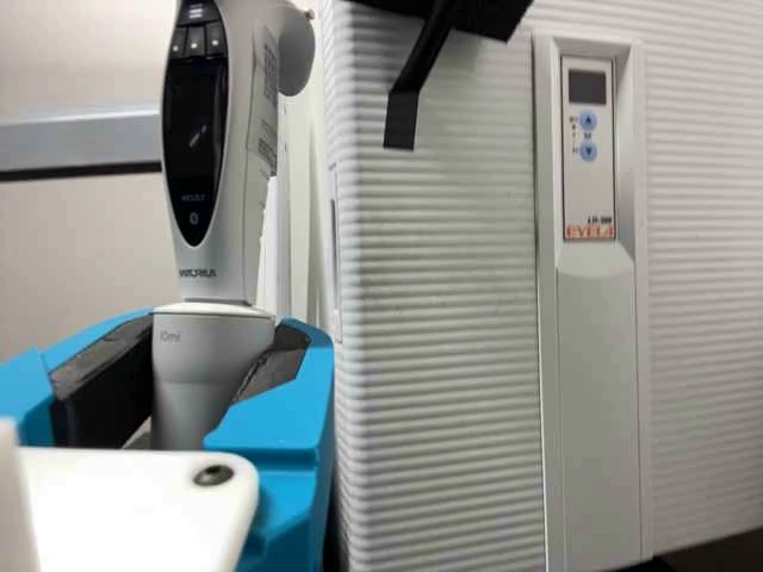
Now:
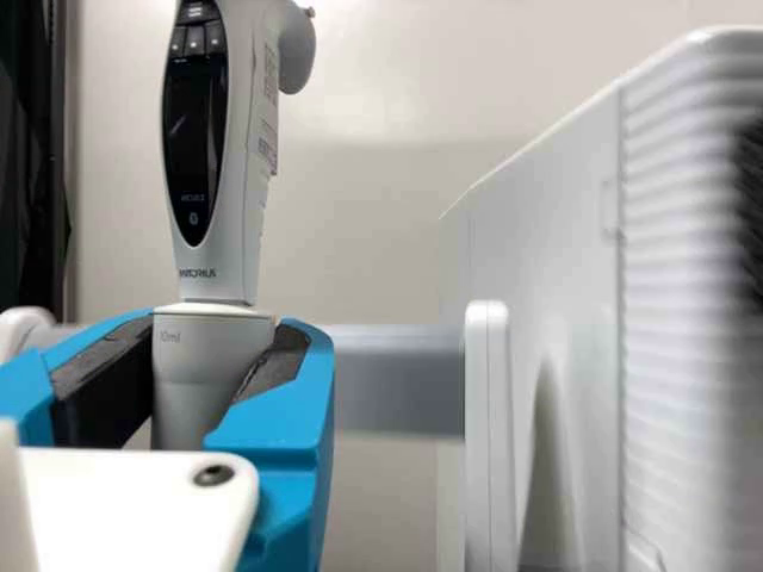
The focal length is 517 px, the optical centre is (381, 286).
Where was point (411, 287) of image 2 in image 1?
hidden
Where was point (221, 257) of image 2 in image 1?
moved
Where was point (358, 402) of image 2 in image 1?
hidden
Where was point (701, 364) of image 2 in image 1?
[340, 52]
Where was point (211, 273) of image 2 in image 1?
moved
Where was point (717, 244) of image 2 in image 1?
out of view
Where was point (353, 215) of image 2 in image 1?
hidden
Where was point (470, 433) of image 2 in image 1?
hidden
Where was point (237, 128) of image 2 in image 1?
moved
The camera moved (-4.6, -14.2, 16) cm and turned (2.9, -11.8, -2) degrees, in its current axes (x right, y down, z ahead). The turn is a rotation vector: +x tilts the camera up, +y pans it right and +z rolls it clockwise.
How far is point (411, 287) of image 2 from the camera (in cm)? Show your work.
Same point in image 1: hidden, so can't triangulate
Depth ≈ 91.0 cm
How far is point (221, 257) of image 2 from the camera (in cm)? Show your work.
Same point in image 1: it moved, so can't triangulate
Depth ≈ 12.1 cm
